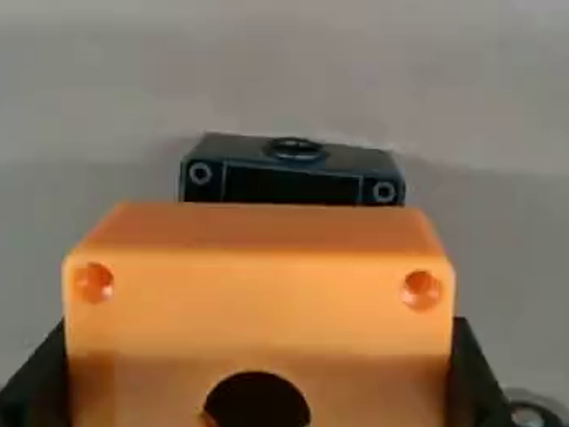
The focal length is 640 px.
The side-to-side move that centers the gripper on the small black block located at [291, 171] is 0.4 centimeters to the right.
The orange button box located at [258, 340] lies roughly 2.9 centimeters from the fingertips.
